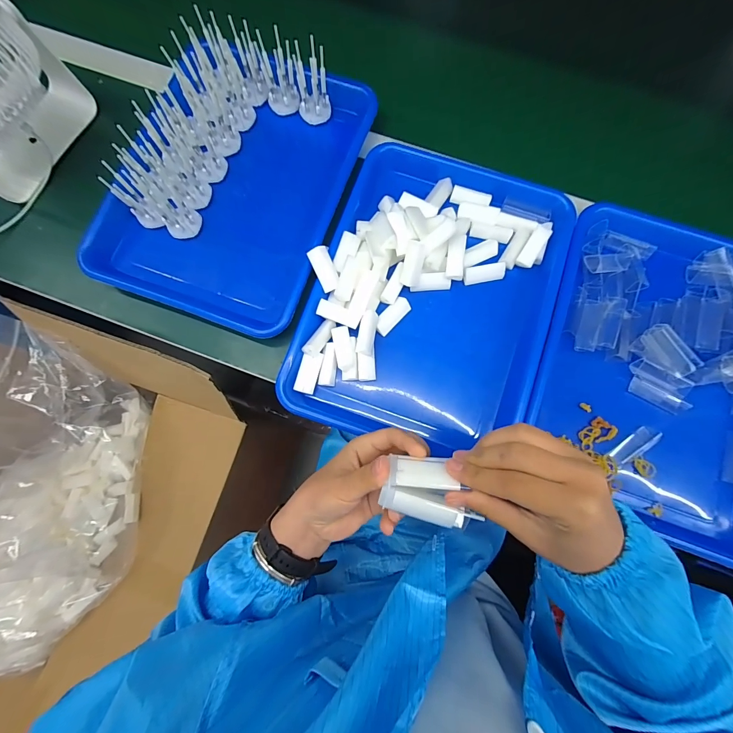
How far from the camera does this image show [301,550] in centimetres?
29.2

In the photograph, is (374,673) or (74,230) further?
(74,230)

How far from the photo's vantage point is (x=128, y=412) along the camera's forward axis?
617 millimetres

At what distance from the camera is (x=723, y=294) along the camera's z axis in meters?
0.368

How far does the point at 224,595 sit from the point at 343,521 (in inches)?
4.32

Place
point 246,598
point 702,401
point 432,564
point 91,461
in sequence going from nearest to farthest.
1. point 246,598
2. point 432,564
3. point 702,401
4. point 91,461

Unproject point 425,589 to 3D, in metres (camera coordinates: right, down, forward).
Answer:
(0.049, 0.186, 0.282)

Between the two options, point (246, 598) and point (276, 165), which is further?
point (276, 165)

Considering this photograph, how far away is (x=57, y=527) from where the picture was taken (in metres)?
0.512

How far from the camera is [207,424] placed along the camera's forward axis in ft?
1.888

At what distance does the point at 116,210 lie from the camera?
0.385m

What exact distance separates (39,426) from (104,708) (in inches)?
14.92

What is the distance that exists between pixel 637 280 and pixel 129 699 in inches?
22.11

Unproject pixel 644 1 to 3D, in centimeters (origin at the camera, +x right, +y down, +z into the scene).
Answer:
(57.6, -75.6, 69.9)

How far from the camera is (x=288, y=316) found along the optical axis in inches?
14.20

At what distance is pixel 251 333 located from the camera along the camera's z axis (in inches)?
14.04

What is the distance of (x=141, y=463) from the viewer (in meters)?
0.557

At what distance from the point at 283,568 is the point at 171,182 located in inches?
16.08

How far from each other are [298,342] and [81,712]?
31.2 centimetres

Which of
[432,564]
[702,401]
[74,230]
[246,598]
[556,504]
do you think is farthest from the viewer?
[74,230]

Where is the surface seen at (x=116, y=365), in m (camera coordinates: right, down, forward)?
(-0.375, -0.001, 0.507)

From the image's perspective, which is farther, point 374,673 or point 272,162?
point 272,162

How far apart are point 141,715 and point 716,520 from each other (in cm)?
50.3
